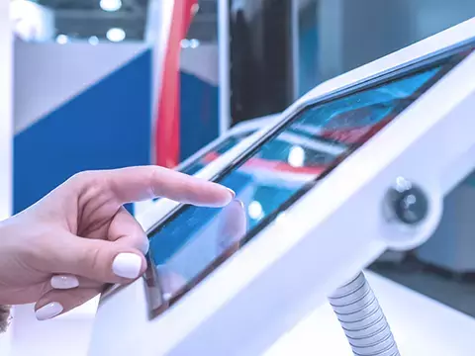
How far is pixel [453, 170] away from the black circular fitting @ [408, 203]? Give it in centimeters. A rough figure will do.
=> roughly 4 centimeters
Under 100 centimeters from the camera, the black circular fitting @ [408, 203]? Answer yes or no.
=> yes
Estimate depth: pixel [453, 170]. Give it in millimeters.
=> roughly 546 millimeters
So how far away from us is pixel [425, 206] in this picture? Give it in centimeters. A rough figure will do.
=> roughly 54 centimeters
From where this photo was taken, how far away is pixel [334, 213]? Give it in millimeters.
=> roughly 530 millimeters
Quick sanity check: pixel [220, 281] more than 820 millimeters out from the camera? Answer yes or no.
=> no
